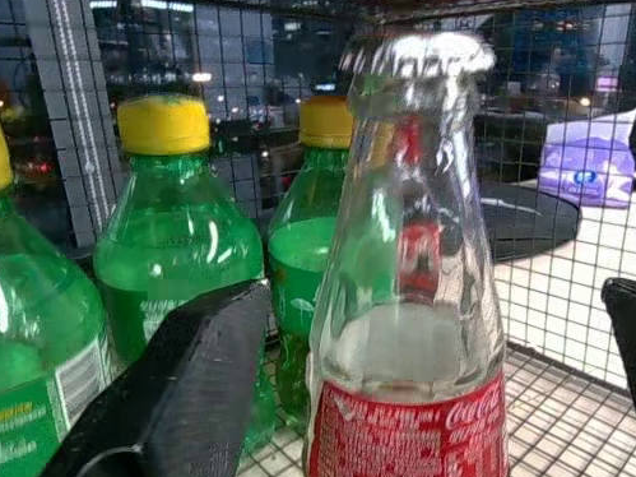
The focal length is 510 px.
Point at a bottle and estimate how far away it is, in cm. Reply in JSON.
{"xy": [405, 462], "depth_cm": 12.0}
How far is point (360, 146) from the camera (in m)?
0.11
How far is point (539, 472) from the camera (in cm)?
25.1
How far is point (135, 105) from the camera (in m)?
0.17
